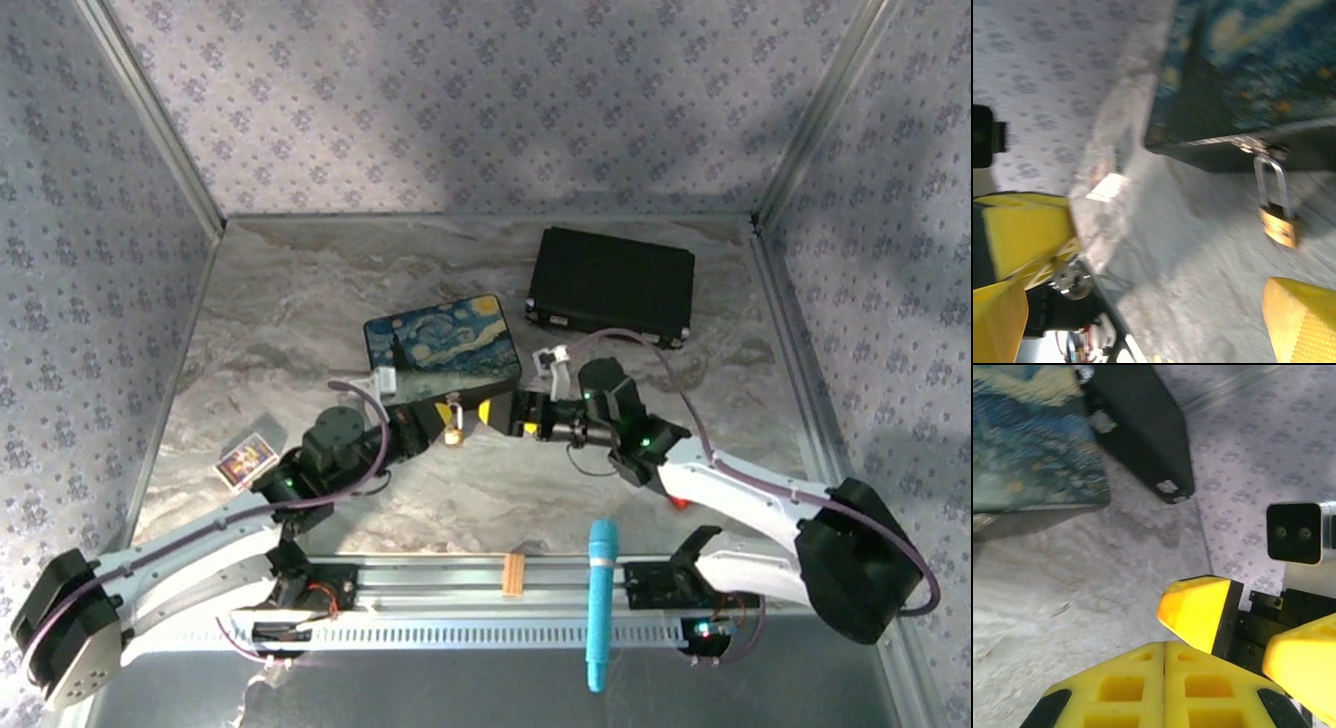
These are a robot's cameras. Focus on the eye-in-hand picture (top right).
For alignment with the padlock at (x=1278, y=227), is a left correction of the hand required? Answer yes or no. no
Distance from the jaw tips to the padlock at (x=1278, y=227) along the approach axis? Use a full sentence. The forward distance from the fingertips along the approach axis to the padlock at (x=1278, y=227) is 11.1 cm.
